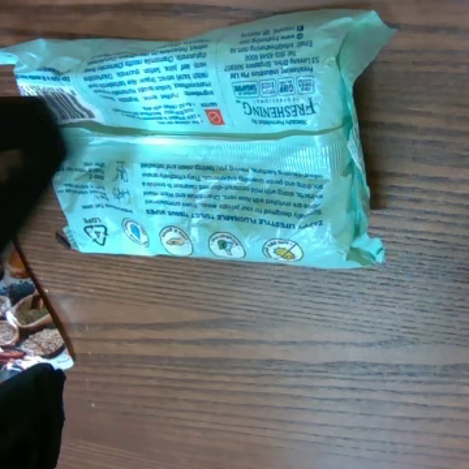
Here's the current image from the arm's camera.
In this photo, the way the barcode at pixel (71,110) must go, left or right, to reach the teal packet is right.
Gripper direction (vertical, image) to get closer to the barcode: up.
